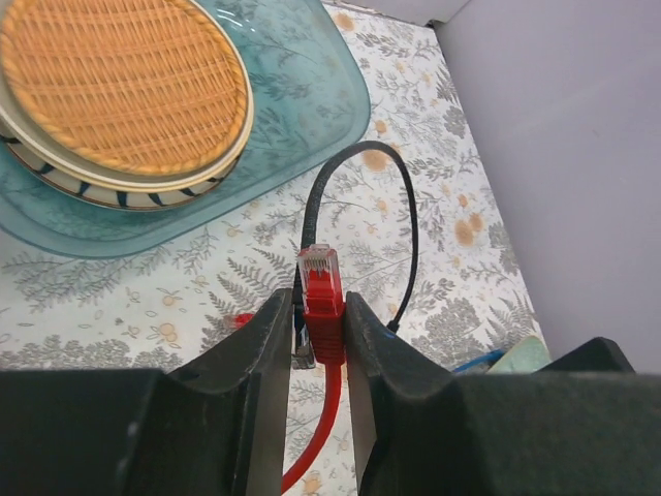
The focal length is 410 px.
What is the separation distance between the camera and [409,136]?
58.3 centimetres

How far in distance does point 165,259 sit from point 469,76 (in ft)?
2.035

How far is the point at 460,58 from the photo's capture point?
72.0 cm

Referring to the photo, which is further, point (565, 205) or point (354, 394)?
point (565, 205)

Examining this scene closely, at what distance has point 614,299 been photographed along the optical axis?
0.591 m

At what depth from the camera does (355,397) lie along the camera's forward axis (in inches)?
4.00

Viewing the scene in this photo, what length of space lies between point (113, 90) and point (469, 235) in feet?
1.599

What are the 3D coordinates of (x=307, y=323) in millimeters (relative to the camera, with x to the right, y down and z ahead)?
(-5, 24, 135)

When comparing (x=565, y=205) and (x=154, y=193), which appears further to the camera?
(x=565, y=205)

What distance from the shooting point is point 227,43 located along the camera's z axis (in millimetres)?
369

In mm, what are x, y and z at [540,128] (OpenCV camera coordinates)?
(343, -193, 630)

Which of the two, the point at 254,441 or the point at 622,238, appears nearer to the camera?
the point at 254,441

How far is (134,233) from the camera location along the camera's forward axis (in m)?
0.342

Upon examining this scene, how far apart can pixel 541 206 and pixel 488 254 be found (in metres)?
0.133

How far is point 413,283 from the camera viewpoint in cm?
50.1

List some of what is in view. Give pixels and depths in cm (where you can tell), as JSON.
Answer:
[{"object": "black cable", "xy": [414, 229]}, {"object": "red plug", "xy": [318, 281], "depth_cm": 13.3}]

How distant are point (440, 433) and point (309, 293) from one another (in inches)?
3.61

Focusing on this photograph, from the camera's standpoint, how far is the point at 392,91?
590mm
